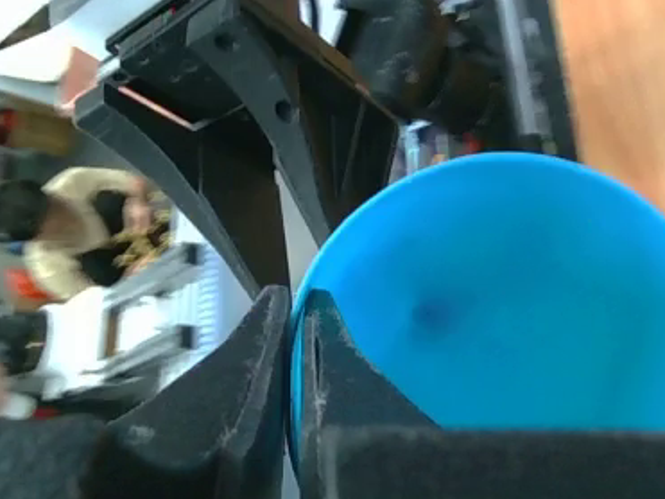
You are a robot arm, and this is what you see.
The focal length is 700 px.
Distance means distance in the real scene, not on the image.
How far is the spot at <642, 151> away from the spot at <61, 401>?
~86.7 centimetres.
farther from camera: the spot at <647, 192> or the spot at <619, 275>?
The spot at <647, 192>.
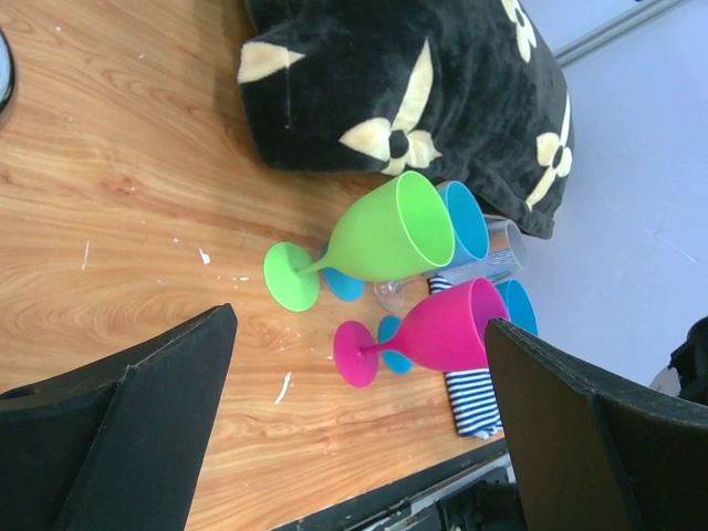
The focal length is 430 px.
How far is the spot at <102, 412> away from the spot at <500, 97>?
~52.9 centimetres.
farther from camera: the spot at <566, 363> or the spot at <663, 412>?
The spot at <566, 363>.
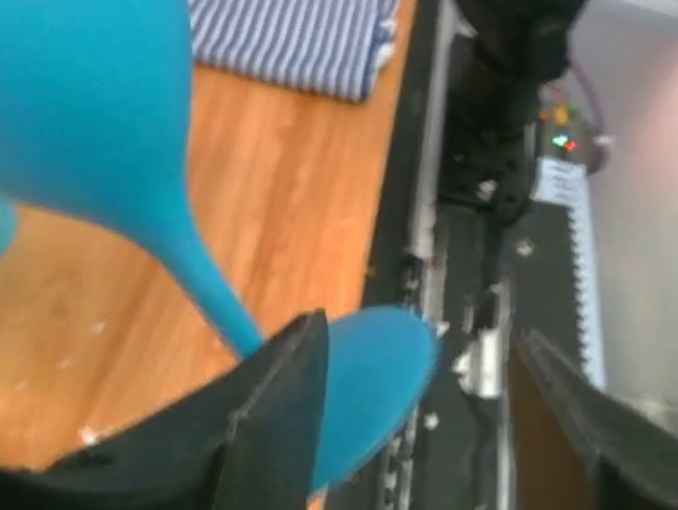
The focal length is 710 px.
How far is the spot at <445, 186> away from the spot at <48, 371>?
~27.8 centimetres.
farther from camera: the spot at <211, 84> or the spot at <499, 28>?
The spot at <211, 84>.
